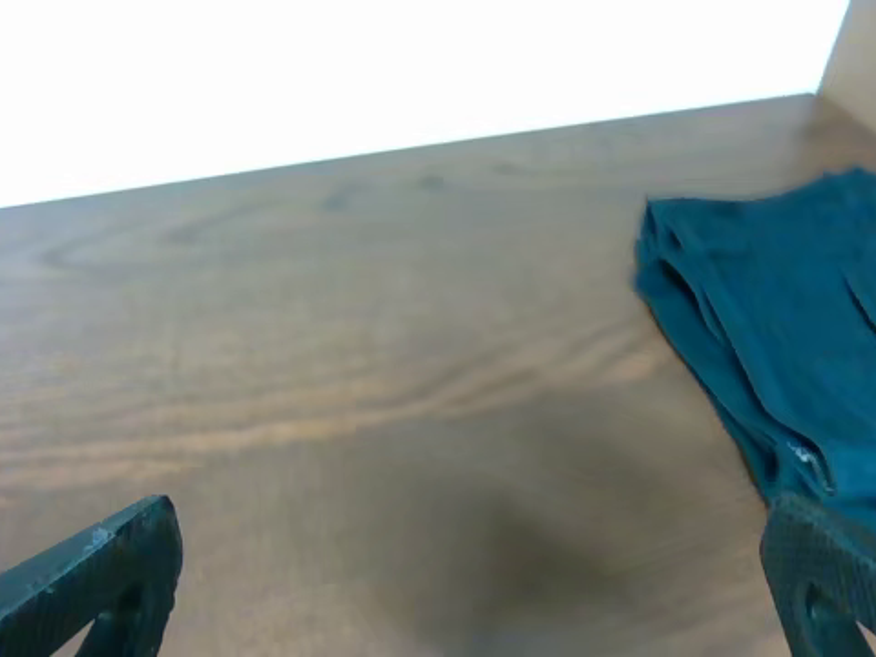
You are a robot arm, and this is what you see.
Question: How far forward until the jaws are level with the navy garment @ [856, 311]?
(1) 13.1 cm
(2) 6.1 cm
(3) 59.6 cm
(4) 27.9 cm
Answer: (4)

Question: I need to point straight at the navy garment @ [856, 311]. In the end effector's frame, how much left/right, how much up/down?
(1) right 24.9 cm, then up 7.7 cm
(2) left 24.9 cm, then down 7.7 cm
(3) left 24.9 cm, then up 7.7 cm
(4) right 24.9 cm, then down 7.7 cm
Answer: (4)

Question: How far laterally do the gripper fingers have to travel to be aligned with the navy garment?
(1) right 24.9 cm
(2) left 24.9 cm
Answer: (1)

